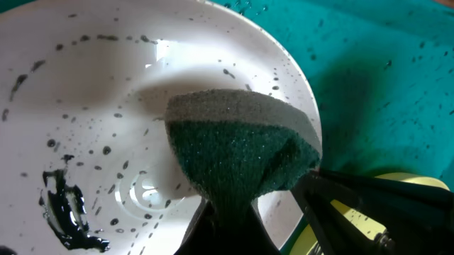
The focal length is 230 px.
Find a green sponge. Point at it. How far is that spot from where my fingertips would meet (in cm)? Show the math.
Where the fingertips would meet: pixel (225, 209), depth ≈ 9.5 cm
Green sponge: pixel (245, 154), depth ≈ 7.1 cm
Forward = object depth - fingertip depth = 7.1 - 9.5 = -2.4 cm
Right of the fingertips ≈ 0.6 cm
Down from the fingertips ≈ -2.6 cm
Distance = √(forward² + right² + down²) = √((-2.4)² + 0.6² + (-2.6)²) = 3.6 cm
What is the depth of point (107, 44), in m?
0.097
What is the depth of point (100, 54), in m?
0.099
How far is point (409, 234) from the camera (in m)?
0.099
